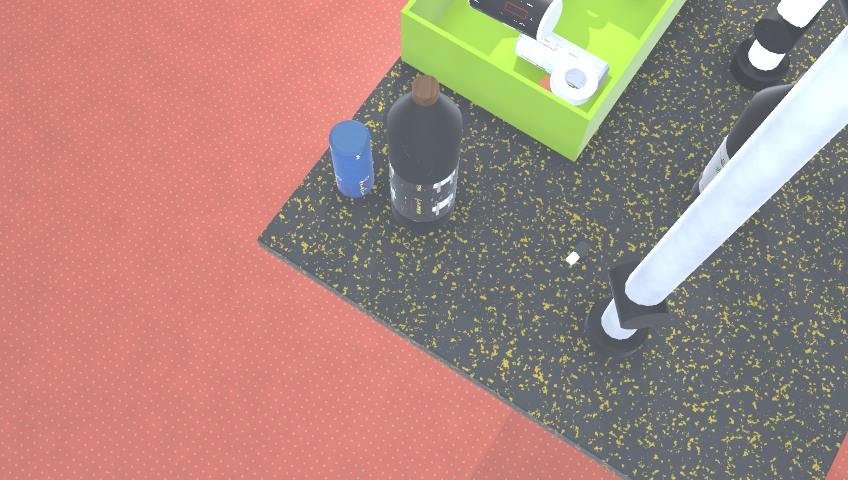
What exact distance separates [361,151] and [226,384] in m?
0.952

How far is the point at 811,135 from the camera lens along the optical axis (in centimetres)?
66.5

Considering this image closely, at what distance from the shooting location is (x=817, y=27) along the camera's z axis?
4.531ft

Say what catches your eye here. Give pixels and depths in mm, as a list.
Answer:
- plug [578, 252]: 1224 mm
- bottle [424, 156]: 1033 mm

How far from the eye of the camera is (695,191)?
1250mm

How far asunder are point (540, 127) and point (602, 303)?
0.875 ft

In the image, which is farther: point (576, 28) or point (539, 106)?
point (576, 28)

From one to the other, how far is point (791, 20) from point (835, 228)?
0.963ft

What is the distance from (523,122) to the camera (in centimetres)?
128.6

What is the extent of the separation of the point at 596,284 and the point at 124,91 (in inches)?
56.23

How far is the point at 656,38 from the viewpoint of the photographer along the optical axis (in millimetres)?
1330

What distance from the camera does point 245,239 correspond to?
2054 mm

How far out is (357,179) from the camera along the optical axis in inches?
47.62

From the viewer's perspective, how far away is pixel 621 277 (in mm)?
1050

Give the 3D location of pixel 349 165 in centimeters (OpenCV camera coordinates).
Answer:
(-9.6, -9.6, 116.9)

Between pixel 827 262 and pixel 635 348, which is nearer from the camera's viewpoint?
pixel 635 348

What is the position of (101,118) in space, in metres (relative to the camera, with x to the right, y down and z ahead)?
(-0.772, -0.291, 2.165)

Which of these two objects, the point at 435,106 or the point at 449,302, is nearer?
the point at 435,106
